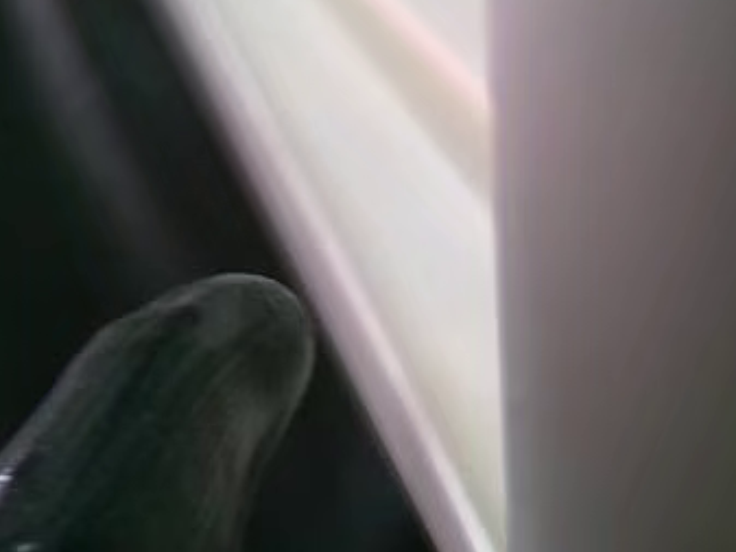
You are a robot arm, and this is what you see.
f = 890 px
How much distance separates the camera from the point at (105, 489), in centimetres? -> The camera is 6.4 centimetres from the point at (105, 489).
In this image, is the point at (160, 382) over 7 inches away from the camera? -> No.
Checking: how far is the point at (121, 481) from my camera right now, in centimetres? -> That's 6.5 centimetres.
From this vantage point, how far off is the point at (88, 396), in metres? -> Around 0.070 metres.
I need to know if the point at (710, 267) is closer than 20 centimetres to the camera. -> Yes.
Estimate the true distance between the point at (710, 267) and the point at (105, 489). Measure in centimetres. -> My estimate is 4.7 centimetres.
